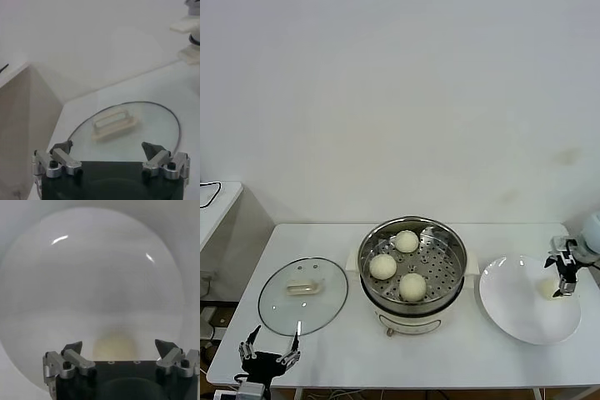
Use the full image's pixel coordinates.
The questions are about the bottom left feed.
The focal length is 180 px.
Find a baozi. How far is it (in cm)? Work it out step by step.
Pixel: (114, 347)
Endpoints: (94, 344), (136, 344)
Apparent span = 136 - 94 = 42 px
True span ≈ 7.6 cm
Depth = focal length * true span / apparent span = 180 * 7.6 / 42 = 32.6 cm
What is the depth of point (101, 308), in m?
0.316
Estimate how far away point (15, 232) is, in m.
0.291
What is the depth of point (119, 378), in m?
0.142
